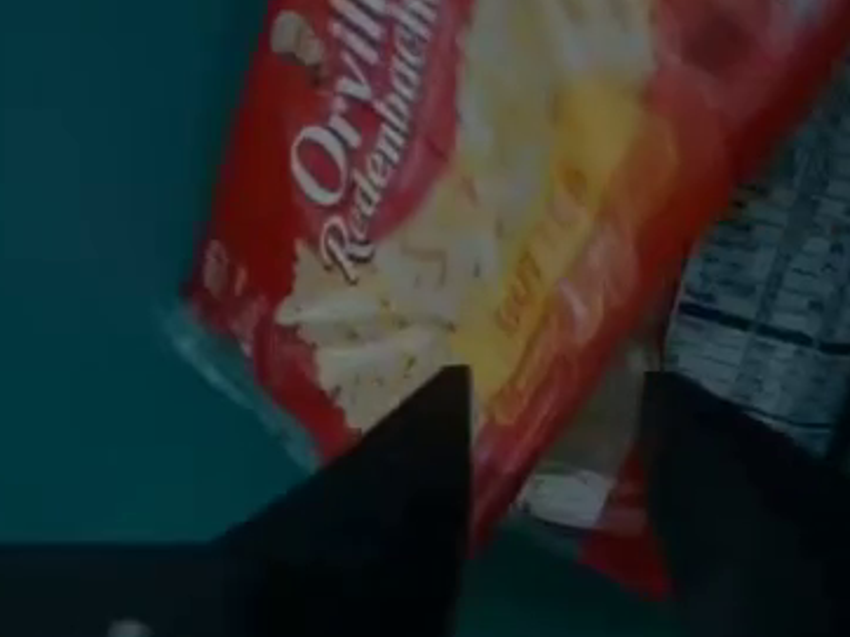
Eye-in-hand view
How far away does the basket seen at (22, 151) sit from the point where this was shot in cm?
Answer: 16
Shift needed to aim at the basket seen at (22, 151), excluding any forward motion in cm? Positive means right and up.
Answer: -11, 3
